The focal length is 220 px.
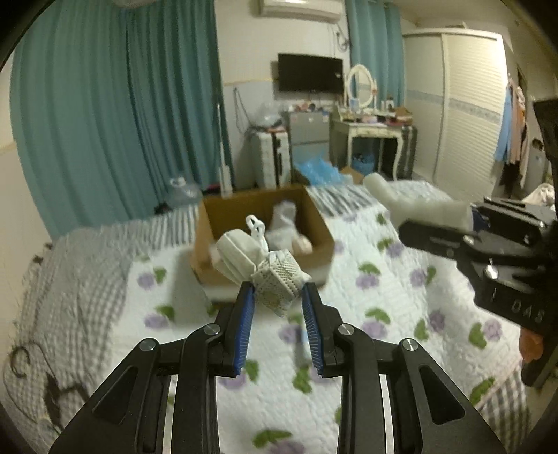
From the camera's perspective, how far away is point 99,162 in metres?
1.007

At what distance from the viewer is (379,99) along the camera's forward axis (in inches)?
77.61

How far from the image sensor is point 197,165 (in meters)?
2.079

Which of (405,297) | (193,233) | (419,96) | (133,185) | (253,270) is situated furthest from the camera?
(419,96)

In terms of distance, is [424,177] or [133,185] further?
[424,177]

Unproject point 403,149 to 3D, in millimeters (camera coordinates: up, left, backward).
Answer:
(997, -1479, -2048)

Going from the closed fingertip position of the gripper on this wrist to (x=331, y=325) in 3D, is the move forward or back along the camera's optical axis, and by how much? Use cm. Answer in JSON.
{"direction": "back", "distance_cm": 5.0}

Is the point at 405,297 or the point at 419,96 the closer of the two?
the point at 405,297

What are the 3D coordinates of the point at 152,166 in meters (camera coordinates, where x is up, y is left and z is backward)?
(0.708, 1.278, -1.880)

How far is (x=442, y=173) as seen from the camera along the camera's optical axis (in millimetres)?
1871

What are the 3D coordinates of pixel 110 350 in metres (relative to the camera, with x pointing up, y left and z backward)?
(-0.193, 0.279, -0.241)

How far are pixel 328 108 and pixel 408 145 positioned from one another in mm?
1032

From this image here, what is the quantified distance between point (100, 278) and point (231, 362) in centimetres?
46.5

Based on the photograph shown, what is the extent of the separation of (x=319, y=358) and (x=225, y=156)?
227.6 centimetres

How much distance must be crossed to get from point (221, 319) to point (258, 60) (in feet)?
7.553

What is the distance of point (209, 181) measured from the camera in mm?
2240

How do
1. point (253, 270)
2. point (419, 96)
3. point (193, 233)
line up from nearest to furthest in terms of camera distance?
point (253, 270)
point (193, 233)
point (419, 96)

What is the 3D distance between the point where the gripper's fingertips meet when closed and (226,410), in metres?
0.239

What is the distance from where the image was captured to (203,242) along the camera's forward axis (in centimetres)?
37.3

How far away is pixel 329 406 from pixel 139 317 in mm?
357

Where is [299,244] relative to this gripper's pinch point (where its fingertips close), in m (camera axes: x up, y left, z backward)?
(0.019, -0.037, -0.209)

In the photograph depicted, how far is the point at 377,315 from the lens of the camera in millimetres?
329

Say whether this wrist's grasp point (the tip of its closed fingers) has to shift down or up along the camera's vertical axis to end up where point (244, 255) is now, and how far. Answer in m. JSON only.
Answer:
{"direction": "up", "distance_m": 0.023}

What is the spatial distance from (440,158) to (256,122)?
2.090 meters

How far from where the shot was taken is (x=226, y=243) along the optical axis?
0.432 ft

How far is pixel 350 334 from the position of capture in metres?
0.072

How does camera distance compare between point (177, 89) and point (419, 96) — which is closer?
point (177, 89)
